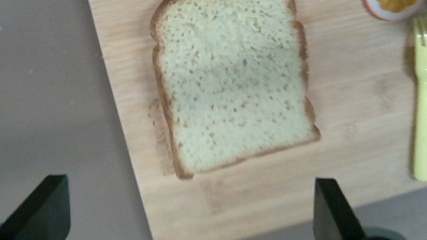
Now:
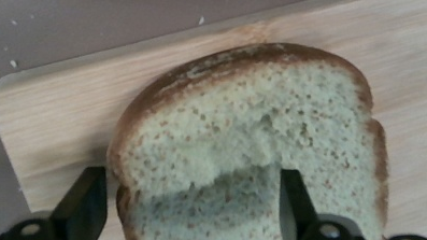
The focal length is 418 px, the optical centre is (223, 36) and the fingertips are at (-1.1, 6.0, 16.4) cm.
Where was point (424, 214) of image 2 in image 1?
[340, 97]
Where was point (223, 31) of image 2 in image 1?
out of view
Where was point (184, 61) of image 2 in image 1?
out of view
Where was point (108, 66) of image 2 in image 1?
out of view
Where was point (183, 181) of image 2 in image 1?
[188, 43]
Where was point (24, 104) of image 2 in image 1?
out of view
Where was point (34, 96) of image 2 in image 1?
out of view
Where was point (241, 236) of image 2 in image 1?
[219, 82]
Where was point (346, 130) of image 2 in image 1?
[280, 25]
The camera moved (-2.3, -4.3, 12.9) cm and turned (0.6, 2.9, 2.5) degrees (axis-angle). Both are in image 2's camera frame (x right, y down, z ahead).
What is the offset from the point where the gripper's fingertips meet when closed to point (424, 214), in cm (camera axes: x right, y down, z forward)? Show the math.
In image 1: (340, 97)
Lens distortion: small
With the camera's turn undone = (340, 97) rotated by (-0.6, -2.9, -2.5) degrees = (320, 96)
Shift in y = 96 - 214 = -118 px
Pixels from centre = 96 - 36 = 60 px
Depth = (focal length * move down - pixels from centre * move ahead) / shift = (418 * (-4.3) - 60 * 12.9) / (-118) = (-1797.4 - 774) / (-118) = -2571.4 / (-118) = 21.8 cm
Right of the camera ≈ 10.6 cm
Down from the camera ≈ 9.4 cm
Offset = (right, down, depth) - fingertips = (10.6, 9.4, 21.8) - (-1.1, 6.0, 16.4) = (11.7, 3.4, 5.4) cm
Would the fingertips close on that exact spot? no
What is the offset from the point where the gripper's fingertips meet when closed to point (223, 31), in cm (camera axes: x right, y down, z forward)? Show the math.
In image 1: out of view, so can't triangulate
Depth by eye ≈ 16.0 cm
Right of the camera = (x - centre x) * depth / focal length = (223 - 223) * 16.0 / 418 = 0.0 cm
Down from the camera = (y - centre y) * depth / focal length = (31 - 36) * 16.0 / 418 = -0.2 cm
Offset = (right, down, depth) - fingertips = (0.0, -0.2, 16.0) - (-1.1, 6.0, 16.4) = (1.1, -6.2, -0.4) cm
Would the fingertips close on that exact spot? no
